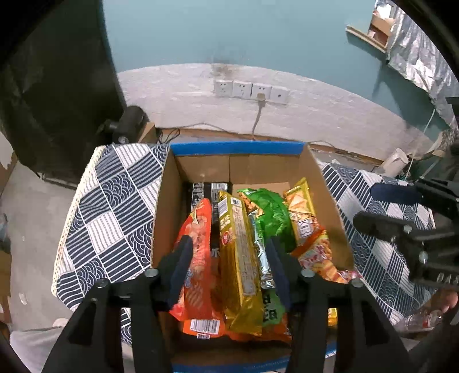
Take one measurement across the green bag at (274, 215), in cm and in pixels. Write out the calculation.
Actual size ≈ 5.3 cm
Edges: (256, 224), (287, 209)
Size in pixels = √((287 - 256)² + (224 - 209)²) = 34 px
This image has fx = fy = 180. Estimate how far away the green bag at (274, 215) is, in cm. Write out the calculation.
Depth = focal length · actual size / size in pixels = 180 · 5.3 / 34 = 28.1 cm
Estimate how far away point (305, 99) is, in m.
0.683
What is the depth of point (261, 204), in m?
0.277
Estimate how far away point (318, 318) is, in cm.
4.6
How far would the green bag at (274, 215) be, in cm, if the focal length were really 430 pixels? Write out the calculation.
Depth = focal length · actual size / size in pixels = 430 · 5.3 / 34 = 67.0 cm
